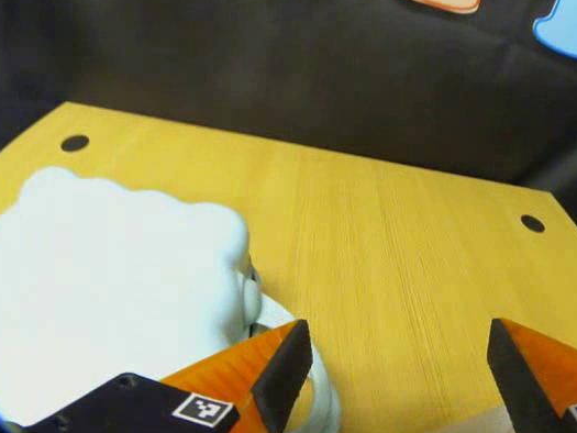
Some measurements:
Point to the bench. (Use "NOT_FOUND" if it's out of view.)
(386, 236)
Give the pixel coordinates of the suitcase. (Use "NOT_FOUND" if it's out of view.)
NOT_FOUND
